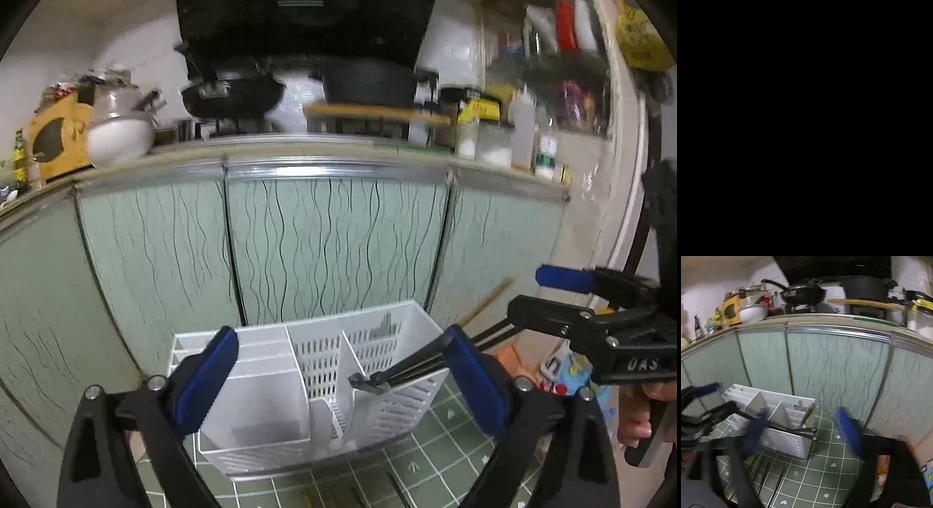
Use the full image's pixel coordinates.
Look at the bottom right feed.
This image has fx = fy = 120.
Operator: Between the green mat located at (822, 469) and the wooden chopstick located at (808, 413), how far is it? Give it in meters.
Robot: 0.194 m
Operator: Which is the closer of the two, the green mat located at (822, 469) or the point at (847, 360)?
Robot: the green mat located at (822, 469)
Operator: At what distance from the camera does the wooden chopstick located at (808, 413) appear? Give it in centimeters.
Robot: 22.1 cm
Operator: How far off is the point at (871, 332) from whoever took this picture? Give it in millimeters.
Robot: 342 mm
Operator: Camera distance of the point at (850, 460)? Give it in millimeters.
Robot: 279 mm
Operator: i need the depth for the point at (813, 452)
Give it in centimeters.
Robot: 31.3 cm
